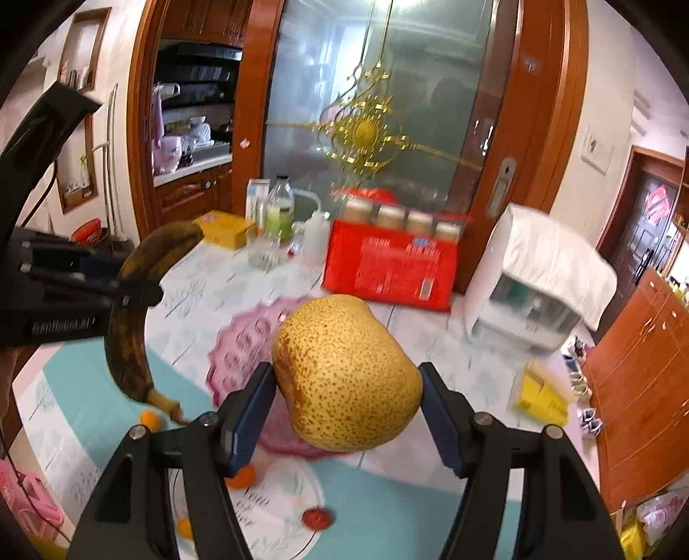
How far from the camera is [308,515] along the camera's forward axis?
22.3cm

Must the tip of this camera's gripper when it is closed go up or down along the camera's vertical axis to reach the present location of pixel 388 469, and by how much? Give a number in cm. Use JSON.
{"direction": "down", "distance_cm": 20.1}

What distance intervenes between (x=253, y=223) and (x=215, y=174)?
3.833 feet

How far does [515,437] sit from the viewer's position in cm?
6.2

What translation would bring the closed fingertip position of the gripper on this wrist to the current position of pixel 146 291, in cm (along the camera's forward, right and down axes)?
(0.9, -13.4, -4.0)

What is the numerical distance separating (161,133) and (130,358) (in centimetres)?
142.6

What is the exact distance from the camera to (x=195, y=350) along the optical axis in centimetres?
39.6

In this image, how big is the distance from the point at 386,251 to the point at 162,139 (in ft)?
4.740

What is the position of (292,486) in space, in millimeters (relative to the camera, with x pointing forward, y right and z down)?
(266, -67, 242)

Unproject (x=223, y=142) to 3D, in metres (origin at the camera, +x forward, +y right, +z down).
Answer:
(1.493, -0.865, -1.096)

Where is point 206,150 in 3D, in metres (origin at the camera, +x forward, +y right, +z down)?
(1.343, -0.905, -0.947)

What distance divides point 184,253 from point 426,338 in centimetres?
46.6

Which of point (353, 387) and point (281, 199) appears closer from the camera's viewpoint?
point (353, 387)

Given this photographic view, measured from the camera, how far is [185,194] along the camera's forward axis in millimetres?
1306

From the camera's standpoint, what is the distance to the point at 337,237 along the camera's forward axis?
0.518m

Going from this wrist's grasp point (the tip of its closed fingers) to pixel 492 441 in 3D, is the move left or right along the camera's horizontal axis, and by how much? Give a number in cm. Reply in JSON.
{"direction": "right", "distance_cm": 4.1}

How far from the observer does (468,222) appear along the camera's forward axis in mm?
516

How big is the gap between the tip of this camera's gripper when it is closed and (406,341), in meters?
0.393

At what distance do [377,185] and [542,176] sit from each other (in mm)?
415

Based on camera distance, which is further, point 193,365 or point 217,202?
point 217,202

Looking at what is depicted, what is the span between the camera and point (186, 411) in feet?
1.016

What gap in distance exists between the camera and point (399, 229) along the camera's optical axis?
0.518 meters

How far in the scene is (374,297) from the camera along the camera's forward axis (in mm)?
549

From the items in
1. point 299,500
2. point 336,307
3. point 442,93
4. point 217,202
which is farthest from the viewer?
point 217,202

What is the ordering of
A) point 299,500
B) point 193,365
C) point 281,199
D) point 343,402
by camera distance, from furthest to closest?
1. point 281,199
2. point 193,365
3. point 299,500
4. point 343,402

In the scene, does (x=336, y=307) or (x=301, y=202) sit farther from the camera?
(x=301, y=202)

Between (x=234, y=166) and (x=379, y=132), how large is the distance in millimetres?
466
